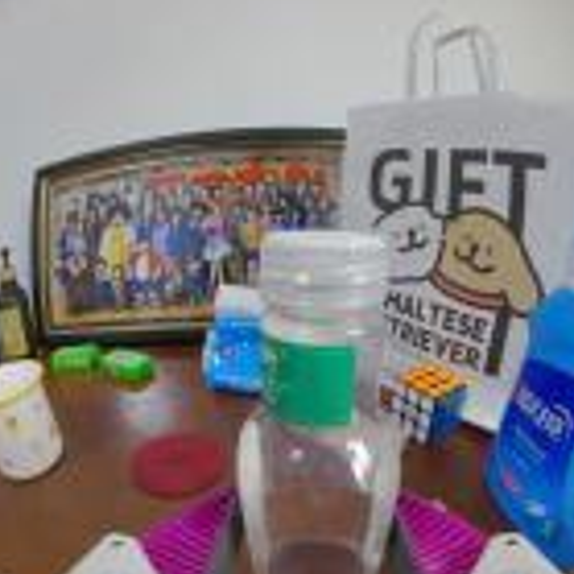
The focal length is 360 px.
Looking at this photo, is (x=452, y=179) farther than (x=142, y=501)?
Yes

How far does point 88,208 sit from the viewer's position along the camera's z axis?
0.56 metres

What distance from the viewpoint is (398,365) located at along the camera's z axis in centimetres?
39.9

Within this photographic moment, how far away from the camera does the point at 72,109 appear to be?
1.854 feet

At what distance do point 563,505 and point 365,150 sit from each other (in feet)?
1.34

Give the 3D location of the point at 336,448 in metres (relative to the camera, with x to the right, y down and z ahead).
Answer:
(0.015, 0.049, 0.102)

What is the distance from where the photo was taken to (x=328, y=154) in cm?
56.2

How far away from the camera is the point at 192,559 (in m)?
0.08

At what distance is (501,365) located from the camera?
289 millimetres

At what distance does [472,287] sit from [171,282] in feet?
1.44

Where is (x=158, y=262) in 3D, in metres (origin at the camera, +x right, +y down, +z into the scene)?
(-0.207, -0.046, 0.561)

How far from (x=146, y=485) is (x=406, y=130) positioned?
43.3 centimetres

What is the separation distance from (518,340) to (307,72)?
56.5 centimetres

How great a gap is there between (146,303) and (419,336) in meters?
0.42

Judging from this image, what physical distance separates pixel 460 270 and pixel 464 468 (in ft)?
0.62

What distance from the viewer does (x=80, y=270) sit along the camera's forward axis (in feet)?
1.84

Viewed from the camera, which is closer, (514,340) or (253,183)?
(514,340)

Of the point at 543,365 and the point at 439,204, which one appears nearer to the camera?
the point at 543,365

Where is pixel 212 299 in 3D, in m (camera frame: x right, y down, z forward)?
(-0.117, 0.017, 0.563)

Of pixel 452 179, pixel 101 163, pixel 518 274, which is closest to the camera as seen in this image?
pixel 518 274

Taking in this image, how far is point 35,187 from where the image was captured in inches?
20.72

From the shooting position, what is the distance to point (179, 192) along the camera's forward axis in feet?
1.84

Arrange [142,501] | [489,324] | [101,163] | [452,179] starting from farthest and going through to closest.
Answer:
[101,163] → [452,179] → [489,324] → [142,501]
